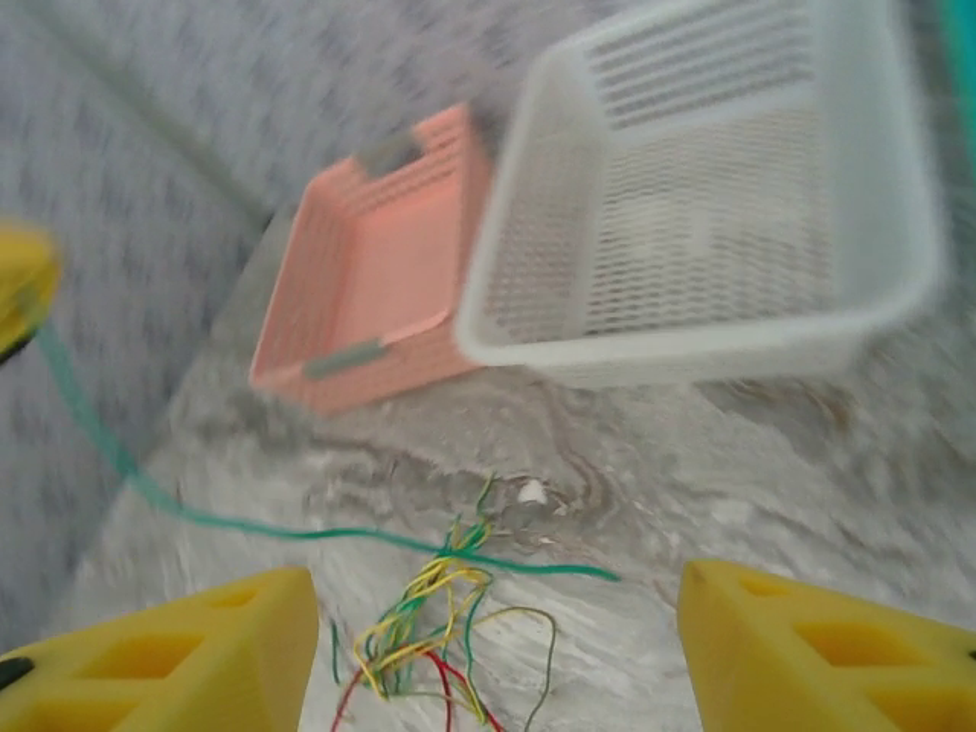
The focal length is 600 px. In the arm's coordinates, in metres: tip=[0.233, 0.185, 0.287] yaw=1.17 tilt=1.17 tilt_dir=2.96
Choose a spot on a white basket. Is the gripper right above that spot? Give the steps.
White basket: pixel (687, 343)
Spot straight below the gripper: below the picture
Gap right in the picture ≈ 0.024 m
Gap up in the picture ≈ 0.164 m
Picture right, in the arm's axes = (cos(yaw), sin(yaw)) = (cos(1.17), sin(1.17)) = (0.390, 0.921)
Picture up, in the arm's axes = (-sin(yaw), cos(yaw)) = (-0.921, 0.390)
Move = gap right × picture right + gap up × picture up = 0.024 × (0.390, 0.921) + 0.164 × (-0.921, 0.390) = (-0.142, 0.086) m
Goal = tip + move = (0.233, 0.185) + (-0.142, 0.086) = (0.091, 0.271) m
Length of the move = √((-0.142)² + 0.086²) = 0.166 m
Lined up (within 0.02 m)? 0.166 ≥ 0.02, so no
